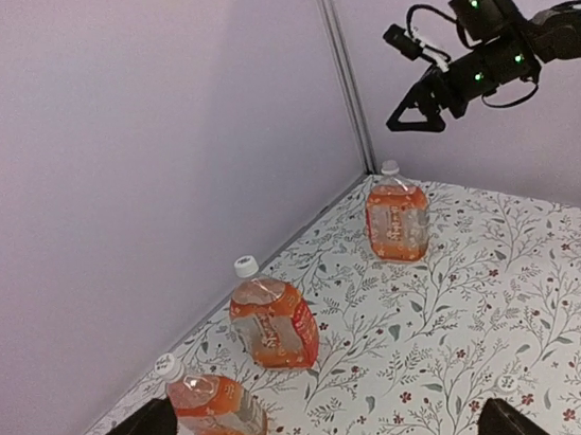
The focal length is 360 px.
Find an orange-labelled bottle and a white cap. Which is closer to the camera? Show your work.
Orange-labelled bottle: at (395, 202), depth ≈ 62.2 cm
White cap: at (170, 367), depth ≈ 35.3 cm
Depths: 35.3 < 62.2
Closer: white cap
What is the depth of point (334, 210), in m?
0.913
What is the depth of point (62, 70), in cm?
41.8
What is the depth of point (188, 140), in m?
0.624
